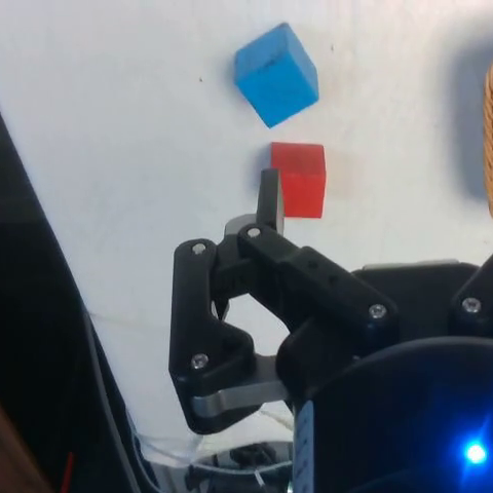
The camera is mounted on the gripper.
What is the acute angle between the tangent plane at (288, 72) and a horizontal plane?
1°
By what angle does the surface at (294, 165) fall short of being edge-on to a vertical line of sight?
2°
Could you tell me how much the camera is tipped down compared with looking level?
47°
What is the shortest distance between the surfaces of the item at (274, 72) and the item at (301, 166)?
4.8cm
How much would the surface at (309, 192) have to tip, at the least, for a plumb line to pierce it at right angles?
1°
